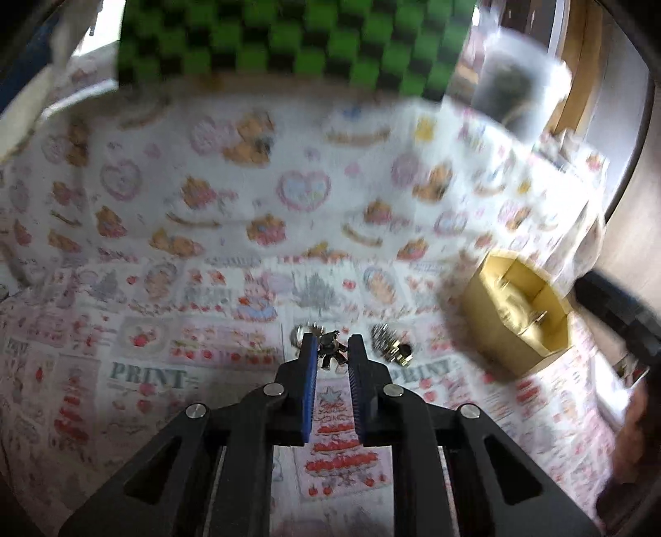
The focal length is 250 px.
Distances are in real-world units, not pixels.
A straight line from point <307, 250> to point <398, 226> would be 0.08 meters long.
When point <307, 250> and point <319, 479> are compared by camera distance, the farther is point <307, 250>.
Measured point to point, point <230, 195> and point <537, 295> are 0.32 meters apart.
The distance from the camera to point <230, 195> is 0.15 meters.
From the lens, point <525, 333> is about 0.19 meters away.
